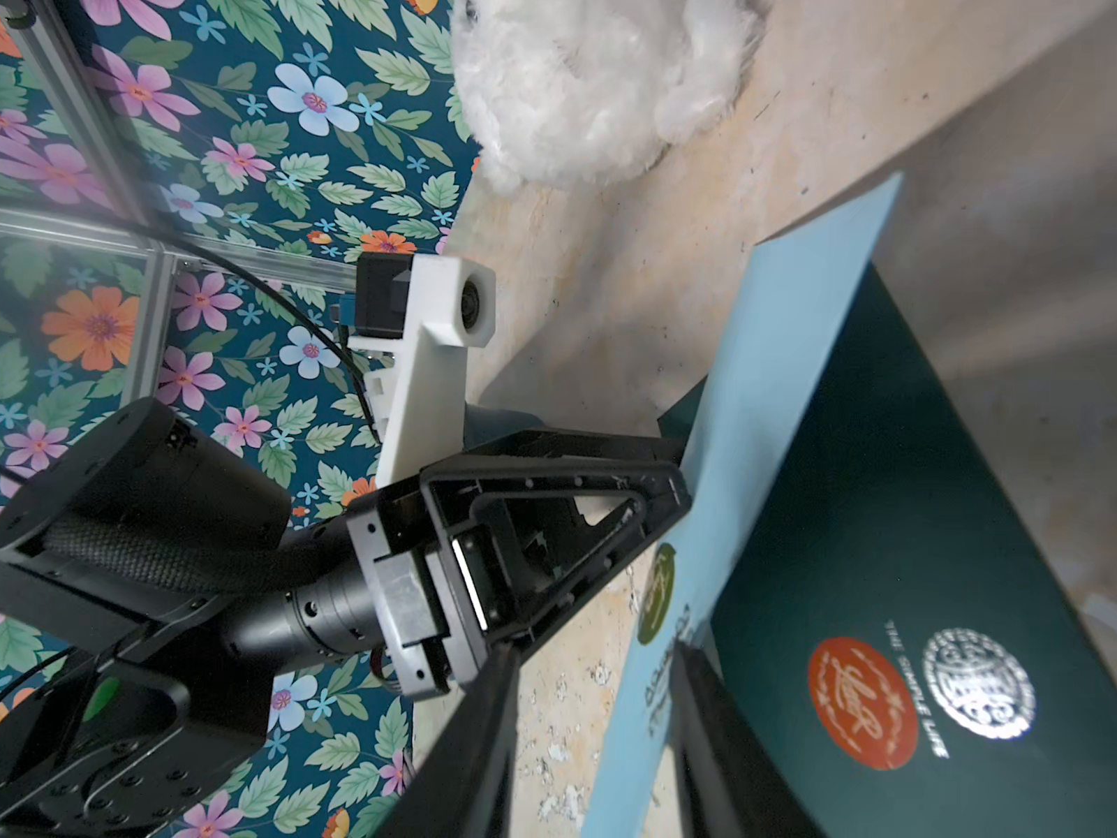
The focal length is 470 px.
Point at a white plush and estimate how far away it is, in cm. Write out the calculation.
Position in the image: (589, 82)
Endpoints: (459, 96), (736, 96)
Size in pixels = 736 - 459 = 277 px
Physical size: about 11.5 cm
Distance from the camera = focal length * physical size / size in pixels = 470 * 11.5 / 277 = 19.5 cm
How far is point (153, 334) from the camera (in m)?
0.69
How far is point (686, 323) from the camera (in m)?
0.21
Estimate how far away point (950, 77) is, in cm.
12.4
